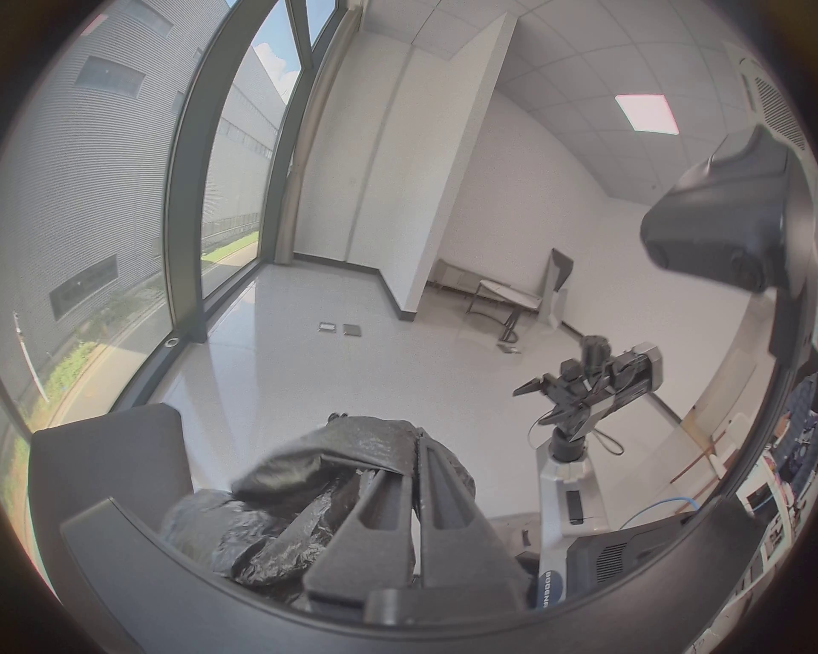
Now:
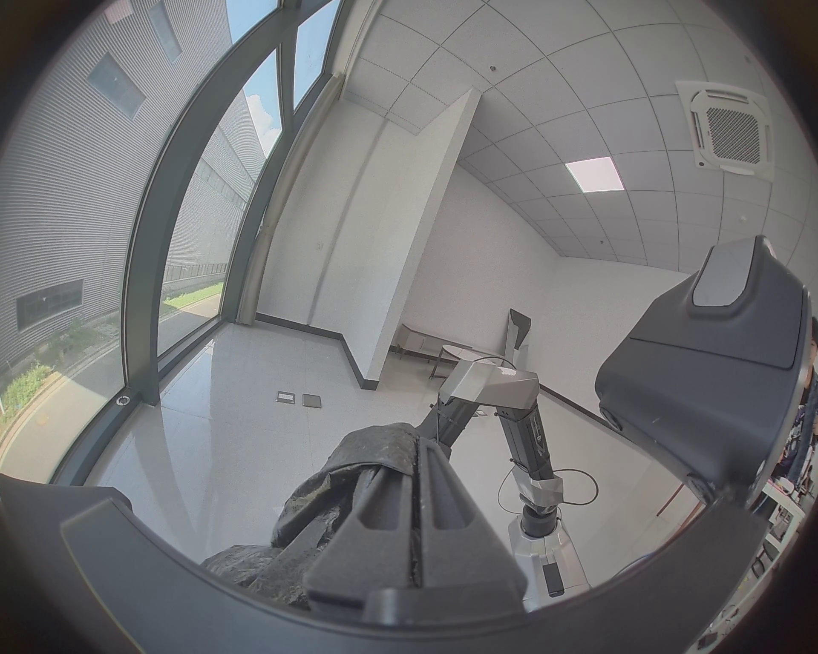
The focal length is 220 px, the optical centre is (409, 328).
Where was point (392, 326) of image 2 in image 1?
[428, 261]
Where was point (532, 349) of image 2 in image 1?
[572, 294]
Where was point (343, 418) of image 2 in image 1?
[382, 346]
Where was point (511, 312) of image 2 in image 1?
[553, 252]
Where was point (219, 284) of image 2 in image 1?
[253, 233]
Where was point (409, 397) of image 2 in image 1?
[446, 330]
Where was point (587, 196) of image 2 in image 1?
[639, 135]
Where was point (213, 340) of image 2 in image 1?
[254, 281]
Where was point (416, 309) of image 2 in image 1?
[454, 244]
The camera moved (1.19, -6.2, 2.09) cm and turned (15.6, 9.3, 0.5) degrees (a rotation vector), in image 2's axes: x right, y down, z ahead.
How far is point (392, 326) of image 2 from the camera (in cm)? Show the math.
In image 1: (428, 261)
Lens distortion: small
Corrected for the turn = (428, 261) rotated by (-15.6, -9.3, -0.5) degrees = (392, 323)
Disparity in y = 323 − 326 = -3 px, too small to triangulate
Depth ≈ 168.9 cm
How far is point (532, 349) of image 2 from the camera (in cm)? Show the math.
In image 1: (572, 294)
Lens distortion: too large to triangulate
Depth ≈ 430.9 cm
